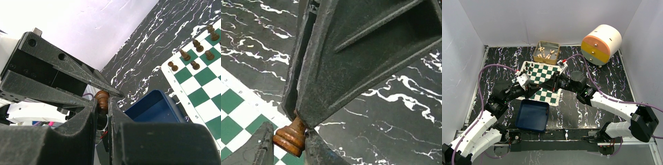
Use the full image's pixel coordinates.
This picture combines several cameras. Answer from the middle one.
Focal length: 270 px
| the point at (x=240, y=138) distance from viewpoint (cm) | 38.7 |
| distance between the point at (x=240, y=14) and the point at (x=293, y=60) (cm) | 46.3 |
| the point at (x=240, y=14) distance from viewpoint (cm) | 54.9 |
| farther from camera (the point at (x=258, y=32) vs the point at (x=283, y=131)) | point at (x=258, y=32) |
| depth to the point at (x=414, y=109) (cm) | 46.0 |
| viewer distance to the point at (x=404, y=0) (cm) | 13.8 |
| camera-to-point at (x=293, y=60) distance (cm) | 13.7 |
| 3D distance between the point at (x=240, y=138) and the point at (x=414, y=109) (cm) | 28.0 |
